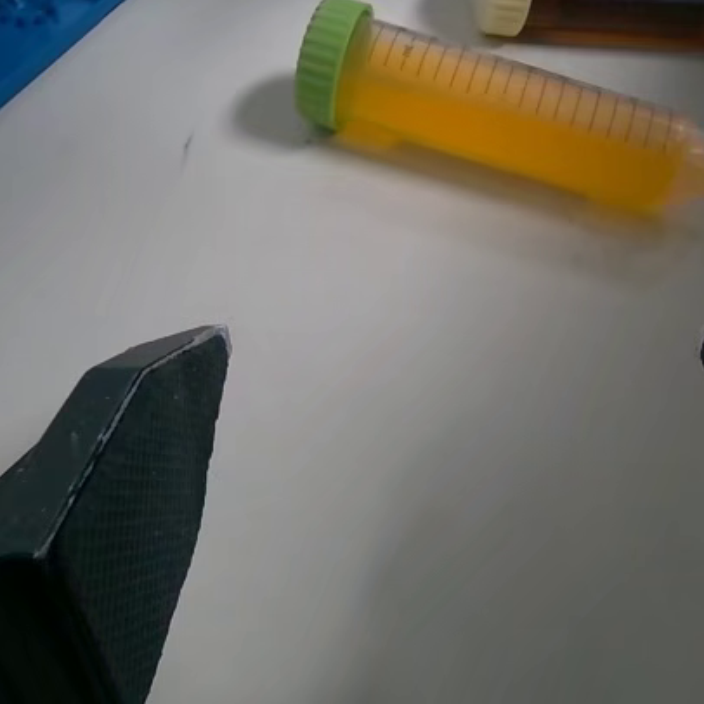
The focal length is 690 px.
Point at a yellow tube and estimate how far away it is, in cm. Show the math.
Location: (373, 75)
Edges: (492, 168), (527, 66)
Span in the image = √((527 - 492)² + (168 - 66)²) = 108 px
Physical span ≈ 2.8 cm
Distance = focal length · physical span / span in the image = 690 · 2.8 / 108 = 17.9 cm
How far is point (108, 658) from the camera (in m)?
0.06
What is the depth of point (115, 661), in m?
0.06
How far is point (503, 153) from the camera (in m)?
0.18
